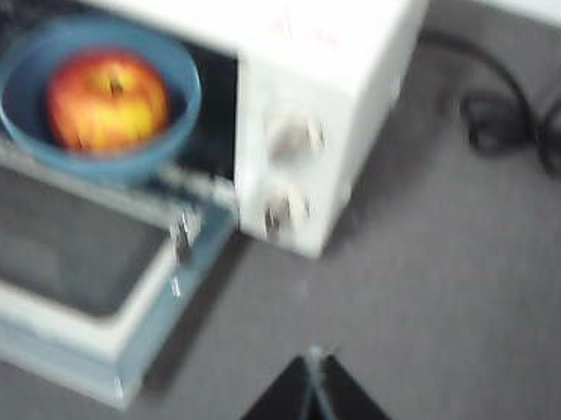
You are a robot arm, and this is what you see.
1. Before I pick it up, is the apple at <109, 107> wider than 4 centimeters? Write 1 for yes and 0 for no.
1
2. How far is the blue bowl at <27, 63> from where the picture was taken? (Unit: cm) A rough figure will do.
42
3. Can you tell how far the apple at <109, 107> is from the camera? (Unit: cm) A rough figure will do.
39
